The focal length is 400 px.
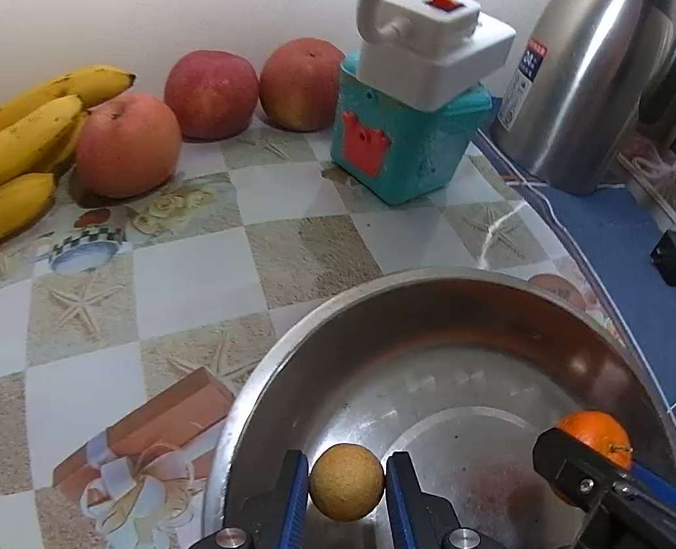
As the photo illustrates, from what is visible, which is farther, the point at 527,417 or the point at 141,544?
the point at 527,417

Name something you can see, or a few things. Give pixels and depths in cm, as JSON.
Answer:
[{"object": "steel kettle", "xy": [594, 86], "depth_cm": 27.1}, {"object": "teal box", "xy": [404, 148], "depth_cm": 23.2}]

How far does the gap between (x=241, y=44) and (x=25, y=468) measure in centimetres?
35.9

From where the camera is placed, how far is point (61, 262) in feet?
0.66

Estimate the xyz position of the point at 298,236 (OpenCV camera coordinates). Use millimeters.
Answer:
(-23, -23, 236)

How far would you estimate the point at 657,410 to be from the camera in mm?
159

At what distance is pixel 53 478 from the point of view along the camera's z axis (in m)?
0.13

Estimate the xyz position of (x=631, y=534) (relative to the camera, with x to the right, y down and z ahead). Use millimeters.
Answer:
(63, 51, 54)

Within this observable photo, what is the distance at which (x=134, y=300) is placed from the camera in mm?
192

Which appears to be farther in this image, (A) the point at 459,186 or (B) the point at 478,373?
(A) the point at 459,186

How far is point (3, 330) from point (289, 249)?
17.5cm

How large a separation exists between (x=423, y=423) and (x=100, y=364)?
0.519 ft

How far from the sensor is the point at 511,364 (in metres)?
0.20

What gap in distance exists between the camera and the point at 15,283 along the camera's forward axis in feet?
0.61

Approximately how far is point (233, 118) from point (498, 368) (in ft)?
0.82

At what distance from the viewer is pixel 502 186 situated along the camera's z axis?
31.4 cm

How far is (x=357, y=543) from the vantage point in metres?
0.14

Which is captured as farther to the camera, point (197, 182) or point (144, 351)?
point (197, 182)
